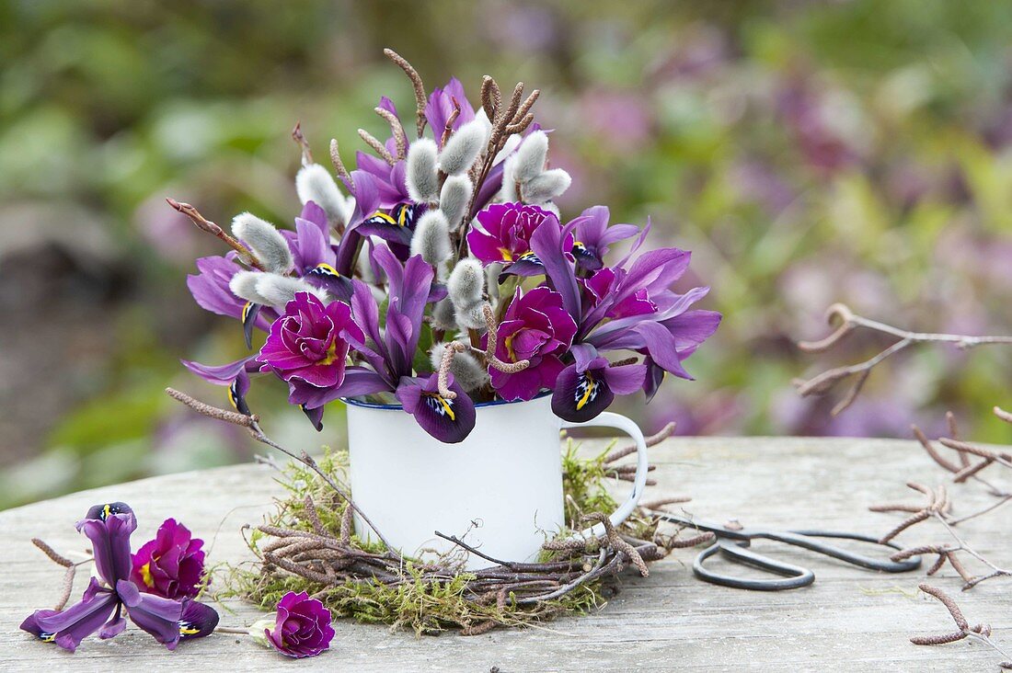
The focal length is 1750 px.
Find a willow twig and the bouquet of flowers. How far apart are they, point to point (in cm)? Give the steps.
Willow twig: at (272, 444), depth ≈ 62.7 cm
Bouquet of flowers: at (448, 278), depth ≈ 63.8 cm
Gap in the image plane ≈ 8.7 cm
Depth gap = 63.8 − 62.7 = 1.1 cm
Straight-line distance = √(gap in the image plane² + depth gap²) = √(8.7² + 1.1²) = 8.8 cm
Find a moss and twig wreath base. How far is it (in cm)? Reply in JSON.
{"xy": [439, 579], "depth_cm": 64.4}
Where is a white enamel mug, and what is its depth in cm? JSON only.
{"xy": [471, 478], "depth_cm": 64.2}
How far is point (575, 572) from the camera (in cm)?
66.4
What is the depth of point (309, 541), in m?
0.654
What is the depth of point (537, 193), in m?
0.646
